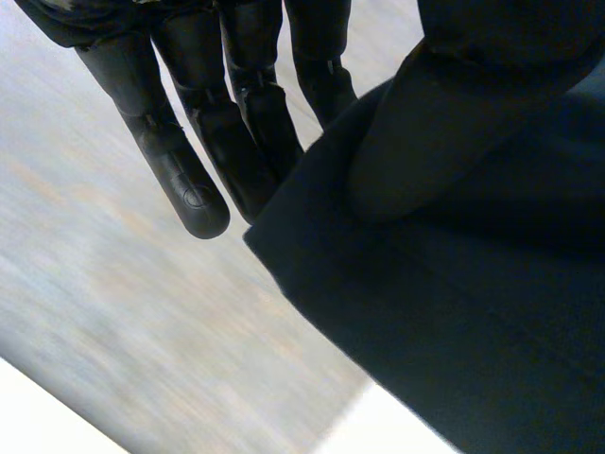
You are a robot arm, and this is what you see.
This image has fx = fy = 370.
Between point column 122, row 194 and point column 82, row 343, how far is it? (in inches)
9.1
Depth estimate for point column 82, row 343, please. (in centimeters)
54.8
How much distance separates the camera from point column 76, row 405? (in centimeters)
54.7
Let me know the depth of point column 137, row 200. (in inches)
21.8
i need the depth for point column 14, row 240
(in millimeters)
539
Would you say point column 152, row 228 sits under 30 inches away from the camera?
yes
